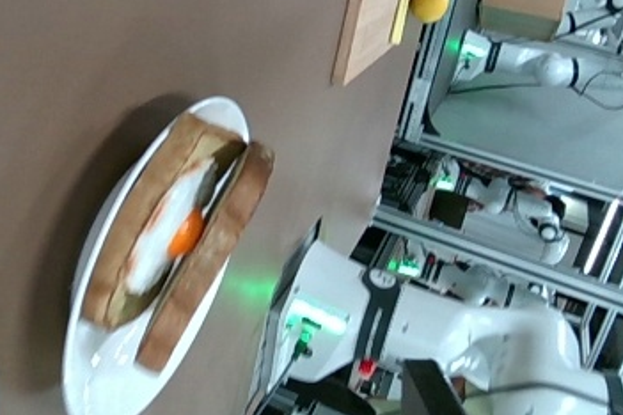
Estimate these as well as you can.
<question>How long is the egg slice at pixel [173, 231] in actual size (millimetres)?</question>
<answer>89 mm end to end.</answer>
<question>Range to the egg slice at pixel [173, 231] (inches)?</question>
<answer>Its depth is about 15.4 in.</answer>
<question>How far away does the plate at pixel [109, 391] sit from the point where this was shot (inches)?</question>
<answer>Estimated at 16.7 in.</answer>
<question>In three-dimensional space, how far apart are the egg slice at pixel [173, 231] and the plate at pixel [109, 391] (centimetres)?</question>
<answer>I get 11.7 cm.</answer>
